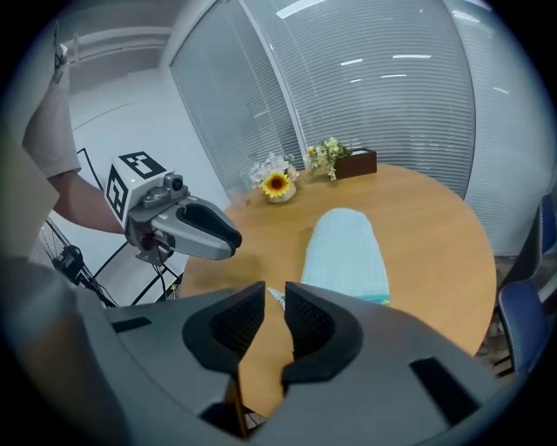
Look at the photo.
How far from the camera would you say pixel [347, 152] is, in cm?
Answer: approx. 47.2 centimeters
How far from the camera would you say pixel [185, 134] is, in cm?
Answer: approx. 117.6 centimeters
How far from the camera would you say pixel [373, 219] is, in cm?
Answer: approx. 29.4 centimeters
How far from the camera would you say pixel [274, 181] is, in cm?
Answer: approx. 45.3 centimeters
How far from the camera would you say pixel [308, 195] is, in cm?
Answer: approx. 51.3 centimeters
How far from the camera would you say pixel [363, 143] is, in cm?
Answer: approx. 63.2 centimeters
